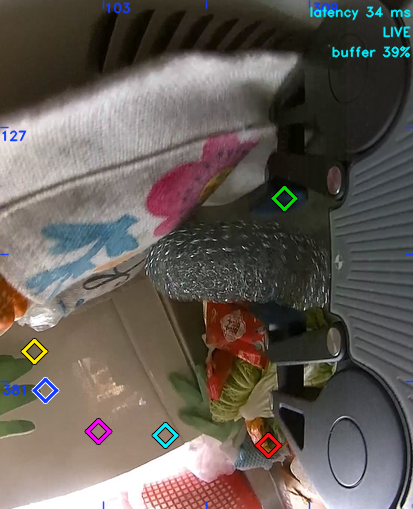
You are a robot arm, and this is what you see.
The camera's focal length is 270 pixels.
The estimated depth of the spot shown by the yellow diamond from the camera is 277 millimeters.
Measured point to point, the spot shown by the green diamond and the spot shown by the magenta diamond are 372 millimeters apart.
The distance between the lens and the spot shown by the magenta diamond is 298 millimeters.
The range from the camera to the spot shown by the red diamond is 221 millimeters.
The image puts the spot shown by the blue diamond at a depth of 276 millimeters.
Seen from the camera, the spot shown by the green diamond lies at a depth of 95 millimeters.
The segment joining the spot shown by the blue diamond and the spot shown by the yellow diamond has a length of 56 millimeters.
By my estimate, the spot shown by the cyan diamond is 337 millimeters from the camera.
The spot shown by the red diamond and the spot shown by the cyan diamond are 183 millimeters apart.
